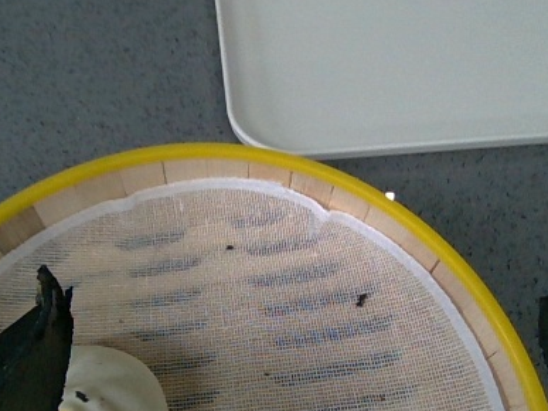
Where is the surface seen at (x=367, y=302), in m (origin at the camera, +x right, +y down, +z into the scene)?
(0.036, 0.038, 0.224)

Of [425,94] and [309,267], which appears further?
[425,94]

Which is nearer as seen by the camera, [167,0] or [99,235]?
[99,235]

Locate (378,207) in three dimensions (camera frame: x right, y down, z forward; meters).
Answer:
(0.038, 0.001, 0.210)

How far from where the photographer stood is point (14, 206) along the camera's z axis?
0.648ft

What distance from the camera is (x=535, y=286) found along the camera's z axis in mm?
266

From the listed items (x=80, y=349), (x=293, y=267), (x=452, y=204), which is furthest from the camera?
(x=452, y=204)

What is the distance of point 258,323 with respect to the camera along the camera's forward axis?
219 mm

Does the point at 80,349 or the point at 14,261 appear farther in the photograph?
the point at 14,261

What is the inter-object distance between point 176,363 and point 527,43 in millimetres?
296

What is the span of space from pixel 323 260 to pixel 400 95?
5.32 inches

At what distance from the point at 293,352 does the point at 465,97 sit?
0.193 m

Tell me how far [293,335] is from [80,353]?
0.260 feet

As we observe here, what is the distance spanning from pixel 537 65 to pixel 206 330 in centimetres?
26.5

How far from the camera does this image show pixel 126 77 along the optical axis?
316 millimetres

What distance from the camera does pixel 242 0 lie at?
36.2cm

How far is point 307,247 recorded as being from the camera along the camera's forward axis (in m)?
0.234

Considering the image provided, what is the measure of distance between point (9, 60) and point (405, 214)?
248 mm

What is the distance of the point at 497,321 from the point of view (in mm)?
187

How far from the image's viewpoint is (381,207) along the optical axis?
0.688ft

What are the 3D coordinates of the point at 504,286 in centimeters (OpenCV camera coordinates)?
(10.6, 3.7, 26.5)

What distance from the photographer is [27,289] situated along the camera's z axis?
214 millimetres

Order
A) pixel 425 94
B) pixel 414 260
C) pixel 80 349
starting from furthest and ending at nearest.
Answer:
pixel 425 94 → pixel 414 260 → pixel 80 349
